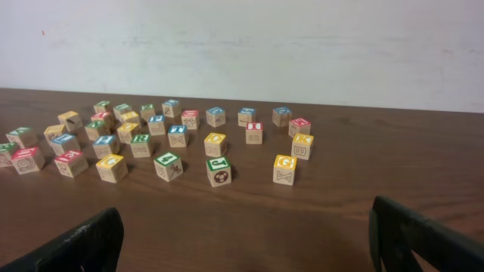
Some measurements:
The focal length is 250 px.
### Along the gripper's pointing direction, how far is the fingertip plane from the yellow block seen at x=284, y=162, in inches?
9.3 inches

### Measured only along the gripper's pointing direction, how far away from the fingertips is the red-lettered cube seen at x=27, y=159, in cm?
26.3 centimeters

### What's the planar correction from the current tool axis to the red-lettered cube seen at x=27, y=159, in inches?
Left: 13.4 inches, down: 5.0 inches

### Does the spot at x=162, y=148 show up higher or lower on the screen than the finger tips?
Higher

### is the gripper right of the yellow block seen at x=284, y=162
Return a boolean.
False

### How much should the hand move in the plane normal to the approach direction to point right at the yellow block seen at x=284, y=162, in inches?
Right: 2.5 inches, down: 4.4 inches

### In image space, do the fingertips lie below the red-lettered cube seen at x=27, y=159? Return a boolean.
True

